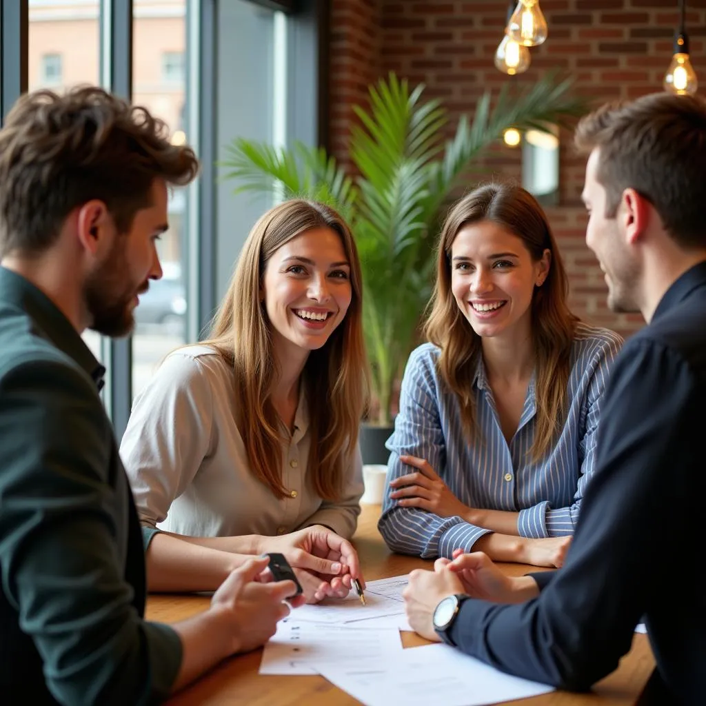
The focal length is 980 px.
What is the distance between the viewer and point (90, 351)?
51.2 inches

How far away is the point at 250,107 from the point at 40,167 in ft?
13.4

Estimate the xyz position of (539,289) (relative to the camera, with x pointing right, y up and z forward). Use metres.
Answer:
(0.48, 0.16, 2.53)

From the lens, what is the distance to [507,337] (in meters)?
2.50

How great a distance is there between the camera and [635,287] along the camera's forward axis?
1423mm

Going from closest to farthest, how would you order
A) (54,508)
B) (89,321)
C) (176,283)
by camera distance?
(54,508), (89,321), (176,283)

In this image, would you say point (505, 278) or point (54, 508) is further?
point (505, 278)

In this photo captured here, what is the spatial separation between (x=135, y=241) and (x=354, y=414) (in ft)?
3.68

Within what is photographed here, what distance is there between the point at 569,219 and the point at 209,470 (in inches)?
152

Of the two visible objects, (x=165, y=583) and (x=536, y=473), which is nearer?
(x=165, y=583)

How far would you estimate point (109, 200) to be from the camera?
4.09ft

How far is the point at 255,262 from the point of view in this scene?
7.33 ft

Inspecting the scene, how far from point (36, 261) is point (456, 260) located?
1.42m

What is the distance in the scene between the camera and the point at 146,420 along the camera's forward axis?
6.47 ft

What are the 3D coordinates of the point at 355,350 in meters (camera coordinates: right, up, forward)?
(0.01, 0.01, 2.36)

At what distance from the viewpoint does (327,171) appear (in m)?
4.39

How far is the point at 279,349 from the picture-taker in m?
2.26

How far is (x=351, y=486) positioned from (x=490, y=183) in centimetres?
87

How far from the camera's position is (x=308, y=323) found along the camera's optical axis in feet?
7.23

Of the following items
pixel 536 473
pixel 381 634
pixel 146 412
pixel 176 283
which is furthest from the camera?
pixel 176 283

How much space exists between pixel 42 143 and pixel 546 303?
5.16ft

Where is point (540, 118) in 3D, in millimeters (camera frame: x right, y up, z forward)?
(874, 1089, 4566)
